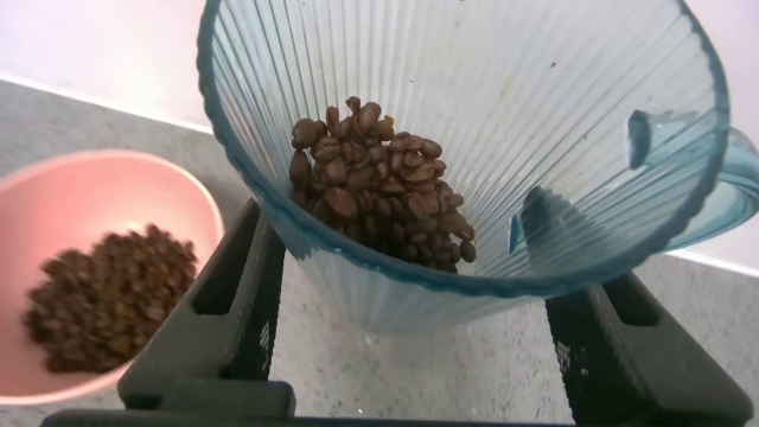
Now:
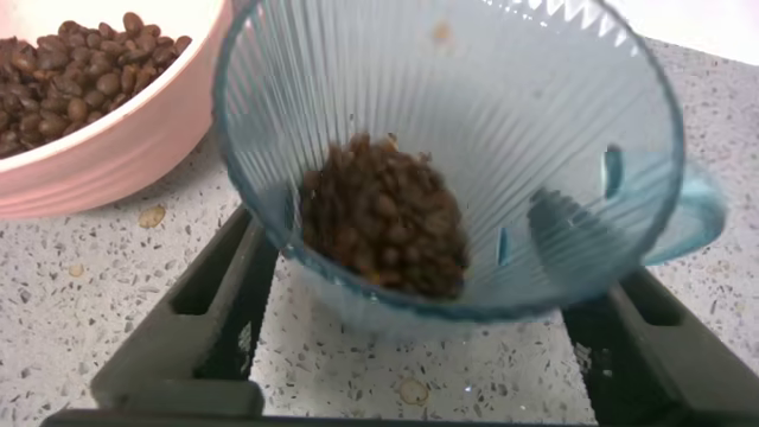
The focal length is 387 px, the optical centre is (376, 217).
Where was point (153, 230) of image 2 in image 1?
hidden
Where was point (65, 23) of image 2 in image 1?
[108, 235]
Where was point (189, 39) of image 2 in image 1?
[192, 243]
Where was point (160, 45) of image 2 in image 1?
[172, 248]
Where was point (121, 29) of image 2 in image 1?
[145, 235]
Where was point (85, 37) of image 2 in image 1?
[122, 247]
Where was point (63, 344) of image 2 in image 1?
out of view
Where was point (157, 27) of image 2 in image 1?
[169, 235]
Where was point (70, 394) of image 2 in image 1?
out of view
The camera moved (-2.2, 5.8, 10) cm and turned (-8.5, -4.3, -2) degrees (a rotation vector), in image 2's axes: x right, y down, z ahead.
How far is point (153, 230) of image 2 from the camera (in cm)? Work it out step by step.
Match in image 1: hidden, so can't triangulate
Depth: about 16.6 cm
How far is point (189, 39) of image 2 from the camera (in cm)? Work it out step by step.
Match in image 1: (192, 243)
Lens distortion: small
With the camera's turn undone = (192, 243) rotated by (8.5, 4.3, 2) degrees = (226, 180)
Parallax in y = 180 - 39 = 141 px
Pixels from centre = 180 - 217 = -37 px
Depth = (focal length * move down - pixels from centre * move ahead) / parallax = (387 * 5.8 - (-37) * 10) / 141 = (2244.6 - (-370)) / 141 = 2614.6 / 141 = 18.5 cm
